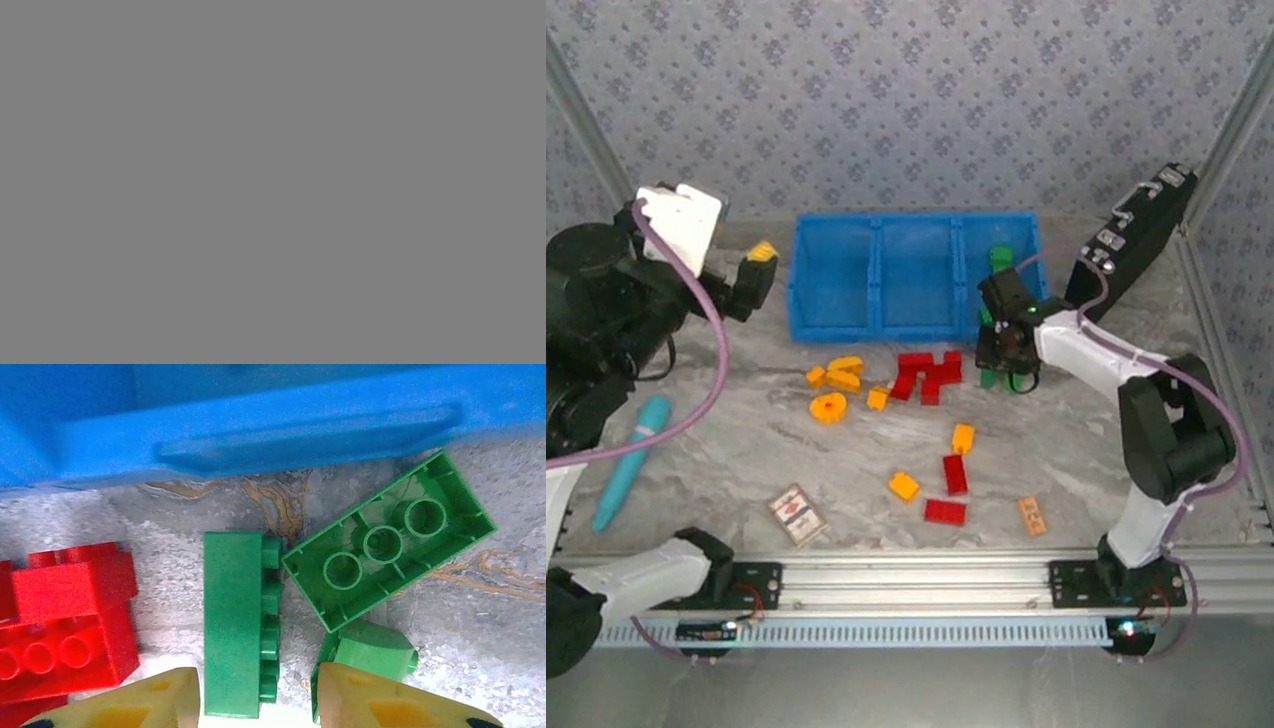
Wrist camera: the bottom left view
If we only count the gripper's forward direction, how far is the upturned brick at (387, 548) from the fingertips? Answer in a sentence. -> The forward offset of the upturned brick at (387, 548) from the gripper's fingertips along the tool axis is 4.9 cm.
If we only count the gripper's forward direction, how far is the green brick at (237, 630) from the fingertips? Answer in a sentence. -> The forward offset of the green brick at (237, 630) from the gripper's fingertips along the tool axis is 2.5 cm.
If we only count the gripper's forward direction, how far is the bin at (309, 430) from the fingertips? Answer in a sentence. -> The forward offset of the bin at (309, 430) from the gripper's fingertips along the tool axis is 2.2 cm.
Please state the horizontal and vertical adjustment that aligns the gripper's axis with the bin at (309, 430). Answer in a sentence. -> In its own frame, the gripper should go toward the bin at (309, 430) by 1.2 cm to the right and 6.1 cm up.
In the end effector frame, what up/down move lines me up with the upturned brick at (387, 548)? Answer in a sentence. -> In the gripper's frame, the upturned brick at (387, 548) sits relative to its pointing line, up or down, at 1.6 cm up.
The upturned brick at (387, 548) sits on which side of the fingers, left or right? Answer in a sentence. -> To line up with the upturned brick at (387, 548), the gripper must shift right.
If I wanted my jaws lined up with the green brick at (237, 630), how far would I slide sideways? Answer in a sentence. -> For the fingers to line up with the green brick at (237, 630), the hand should shift 0.7 cm to the left.
